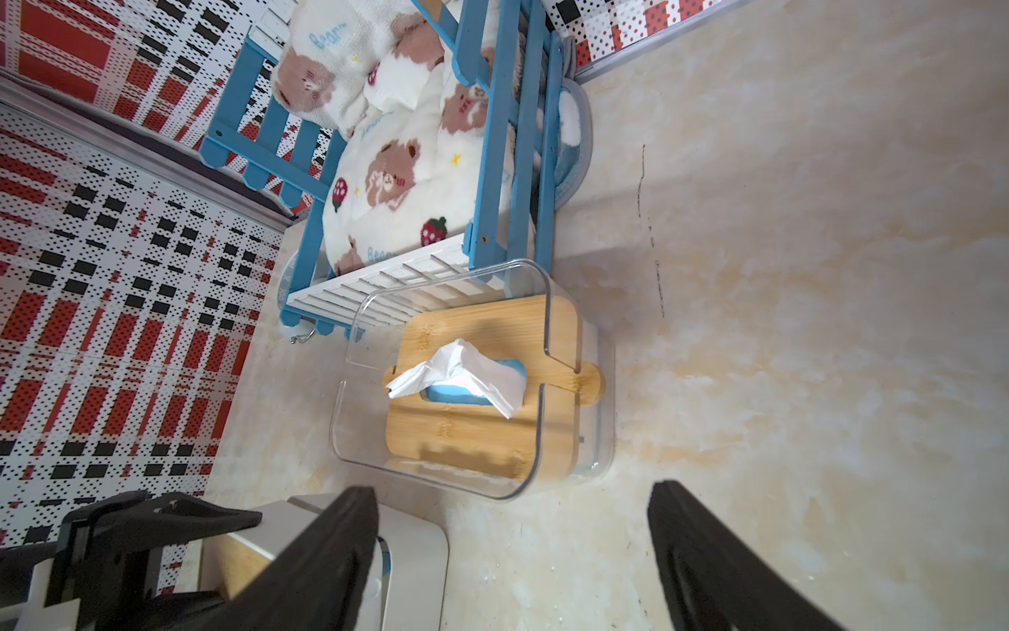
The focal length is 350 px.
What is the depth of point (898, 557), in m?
0.164
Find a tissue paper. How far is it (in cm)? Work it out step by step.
Position in the image: (457, 366)
Edges: (414, 366), (525, 385)
Size in pixels = sqrt((525 - 414)^2 + (385 - 366)^2) = 113 px
True size ≈ 7.5 cm
Distance = focal length * true size / size in pixels = 350 * 7.5 / 113 = 23.2 cm
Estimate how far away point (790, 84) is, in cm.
25.4
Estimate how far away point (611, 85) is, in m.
0.349
